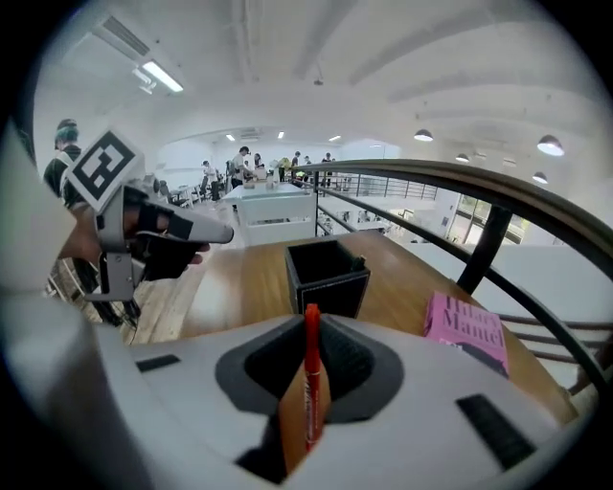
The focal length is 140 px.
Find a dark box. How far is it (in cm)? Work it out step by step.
Location: (324, 290)
Edge pixels: (288, 278), (368, 278)
Size in the image = 368 - 288 = 80 px
Physical size: about 8.9 cm
Depth = focal length * physical size / size in the image = 140 * 8.9 / 80 = 15.6 cm
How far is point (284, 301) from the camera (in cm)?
25.8
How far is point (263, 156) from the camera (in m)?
4.11
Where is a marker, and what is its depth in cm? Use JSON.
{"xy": [311, 315], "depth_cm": 10.3}
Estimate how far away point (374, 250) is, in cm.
42.5
